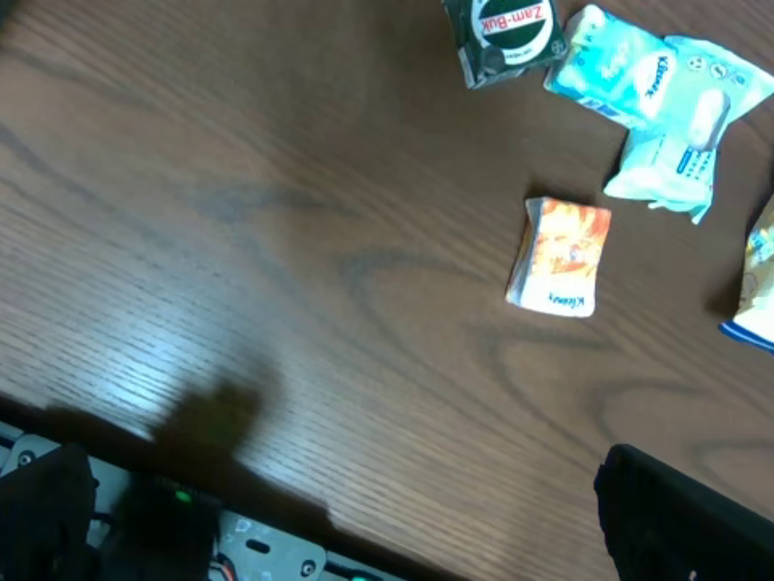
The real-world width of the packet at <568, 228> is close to 5 cm.
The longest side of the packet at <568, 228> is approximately 7 cm.
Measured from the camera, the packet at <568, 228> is 33 cm away.
